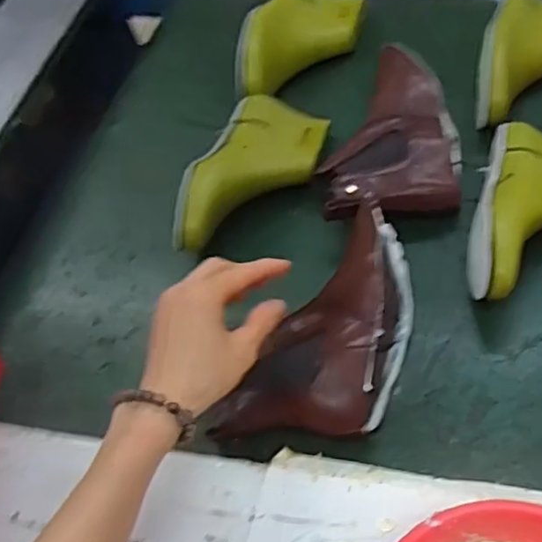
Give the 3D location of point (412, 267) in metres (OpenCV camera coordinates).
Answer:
(0.148, -0.003, 0.648)

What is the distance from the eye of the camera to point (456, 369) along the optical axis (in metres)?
0.56

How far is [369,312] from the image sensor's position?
0.54 meters

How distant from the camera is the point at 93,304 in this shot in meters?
0.73

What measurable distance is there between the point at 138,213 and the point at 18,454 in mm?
305

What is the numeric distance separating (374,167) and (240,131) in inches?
6.22

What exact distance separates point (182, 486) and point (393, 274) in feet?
0.97

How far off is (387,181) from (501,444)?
298mm

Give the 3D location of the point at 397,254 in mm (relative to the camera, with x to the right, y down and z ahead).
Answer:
(134, -16, 661)

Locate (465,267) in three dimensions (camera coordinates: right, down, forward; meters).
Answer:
(0.200, -0.004, 0.629)

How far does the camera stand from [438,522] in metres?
0.38

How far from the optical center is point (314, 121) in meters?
0.79

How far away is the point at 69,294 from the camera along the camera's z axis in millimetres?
746

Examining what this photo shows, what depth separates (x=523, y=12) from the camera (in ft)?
2.54

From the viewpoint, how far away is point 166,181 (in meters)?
0.78

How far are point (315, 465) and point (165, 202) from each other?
374mm

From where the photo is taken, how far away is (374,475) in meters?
0.49
